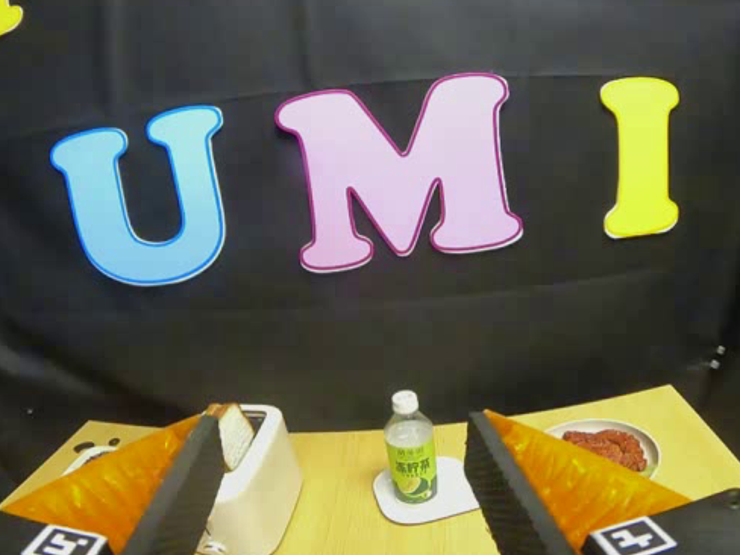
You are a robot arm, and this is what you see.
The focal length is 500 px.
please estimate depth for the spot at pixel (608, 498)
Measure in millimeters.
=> It's roughly 95 mm from the lens.
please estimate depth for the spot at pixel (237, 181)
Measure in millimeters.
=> It's roughly 715 mm from the lens.
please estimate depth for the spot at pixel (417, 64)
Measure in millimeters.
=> It's roughly 637 mm from the lens.
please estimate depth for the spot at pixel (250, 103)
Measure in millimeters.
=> It's roughly 673 mm from the lens.
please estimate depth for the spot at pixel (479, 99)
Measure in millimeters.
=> It's roughly 647 mm from the lens.
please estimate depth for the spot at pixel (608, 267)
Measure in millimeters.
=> It's roughly 731 mm from the lens.
